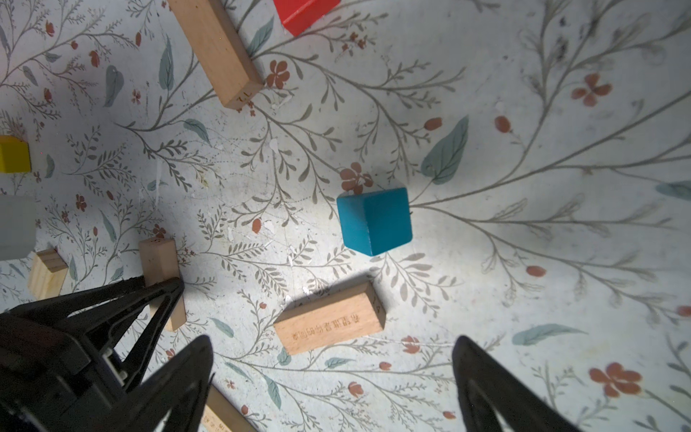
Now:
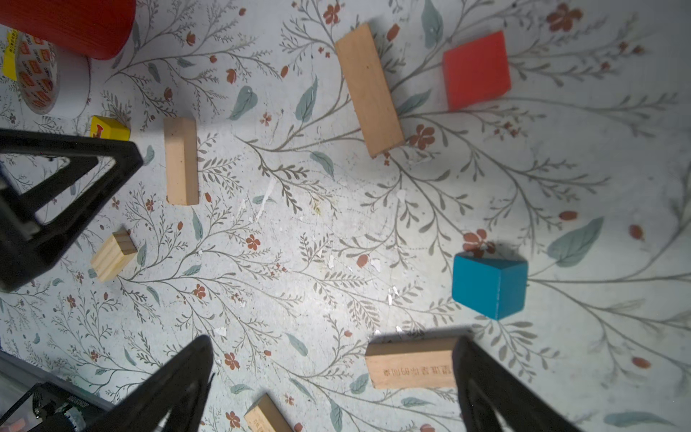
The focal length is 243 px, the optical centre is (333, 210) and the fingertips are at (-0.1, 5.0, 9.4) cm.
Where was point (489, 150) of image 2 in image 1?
[342, 71]
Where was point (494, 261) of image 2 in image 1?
[374, 194]
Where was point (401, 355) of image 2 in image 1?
[303, 316]
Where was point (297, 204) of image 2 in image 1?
[186, 181]
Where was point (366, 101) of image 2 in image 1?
[205, 46]
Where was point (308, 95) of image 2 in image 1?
[165, 59]
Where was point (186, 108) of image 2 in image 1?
[66, 106]
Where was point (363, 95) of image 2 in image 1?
[201, 41]
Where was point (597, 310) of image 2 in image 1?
[482, 223]
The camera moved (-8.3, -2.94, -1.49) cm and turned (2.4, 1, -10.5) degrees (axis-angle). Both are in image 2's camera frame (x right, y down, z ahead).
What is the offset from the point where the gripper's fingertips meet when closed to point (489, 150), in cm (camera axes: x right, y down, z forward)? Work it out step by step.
Same point in image 1: (342, 71)
Lens distortion: small
Without the rotation = (342, 71) rotated by (-2.4, -1, 10.5) degrees = (361, 88)
Shift in x = 361 - 489 = -128 px
Pixels from centre = 361 - 333 = 28 px
Depth = (focal length × move right - pixels from centre × move ahead) / shift = (243 × (-8.3) - 28 × (-1.49)) / (-128) = (-2016.9 - (-41.72)) / (-128) = -1975.18 / (-128) = 15.4 cm
Right of the camera ≈ 9.9 cm
Down from the camera ≈ -3.6 cm
Offset = (right, down, depth) - fingertips = (9.9, -3.6, 15.4) - (-0.1, 5.0, 9.4) = (10.0, -8.6, 6.0) cm
Between the fingers? no
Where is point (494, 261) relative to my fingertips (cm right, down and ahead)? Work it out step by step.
Same point in image 1: (374, 194)
Lens distortion: small
Without the rotation = (374, 194) rotated by (-2.4, -1, 10.5) degrees = (371, 211)
Shift in x = 371 - 494 = -123 px
Pixels from centre = 371 - 333 = 38 px
Depth = (focal length × move right - pixels from centre × move ahead) / shift = (243 × (-8.3) - 38 × (-1.49)) / (-123) = (-2016.9 - (-56.62)) / (-123) = -1960.28 / (-123) = 15.9 cm
Right of the camera ≈ 10.6 cm
Down from the camera ≈ 3.1 cm
Offset = (right, down, depth) - fingertips = (10.6, 3.1, 15.9) - (-0.1, 5.0, 9.4) = (10.7, -1.9, 6.5) cm
Between the fingers? no
